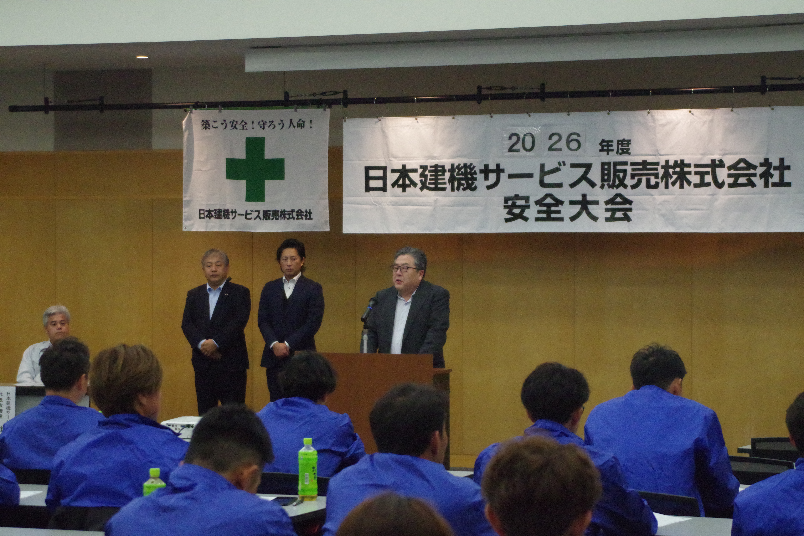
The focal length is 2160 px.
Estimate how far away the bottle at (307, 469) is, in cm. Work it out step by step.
Opposite edges: (308, 437), (307, 500)
Physical span: about 23.3 cm
Apparent span = sqrt((308 - 307)^2 + (500 - 437)^2) = 63 px
Distance = focal length * physical span / apparent span = 2160 * 23.3 / 63 = 798.9 cm
